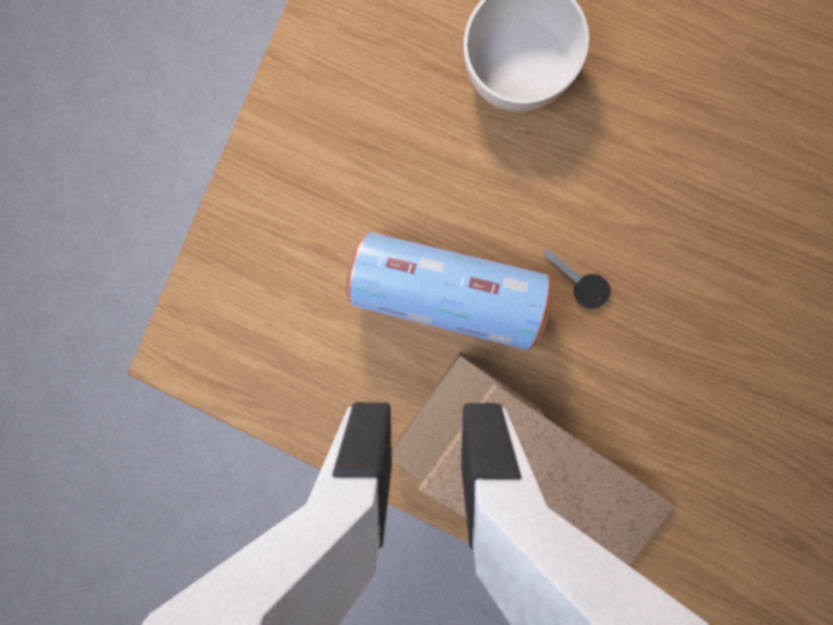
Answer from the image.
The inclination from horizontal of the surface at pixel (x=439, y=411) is 0°.
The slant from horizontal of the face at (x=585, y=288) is 0°.
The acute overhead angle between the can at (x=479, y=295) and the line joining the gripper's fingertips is 14°.
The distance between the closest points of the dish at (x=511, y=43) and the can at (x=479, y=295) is 107mm.
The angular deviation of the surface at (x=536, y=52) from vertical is 90°.
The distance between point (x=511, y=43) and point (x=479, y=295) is 194mm.
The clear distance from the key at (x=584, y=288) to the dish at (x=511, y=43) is 98mm.
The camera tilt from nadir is 5°.
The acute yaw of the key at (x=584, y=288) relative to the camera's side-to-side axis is 42°.
